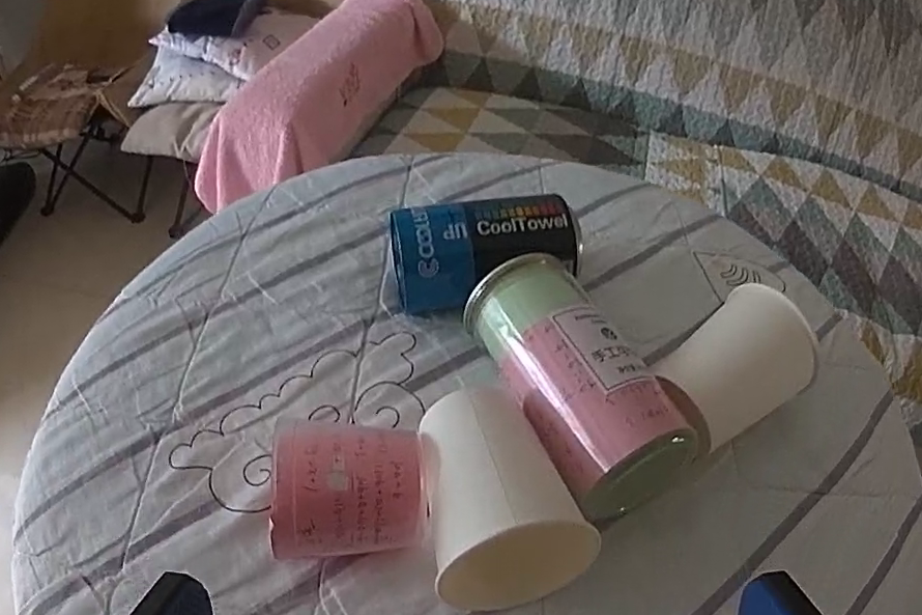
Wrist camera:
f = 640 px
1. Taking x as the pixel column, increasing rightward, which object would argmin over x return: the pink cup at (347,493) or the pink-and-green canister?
the pink cup
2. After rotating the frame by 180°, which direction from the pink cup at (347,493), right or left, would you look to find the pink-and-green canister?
left
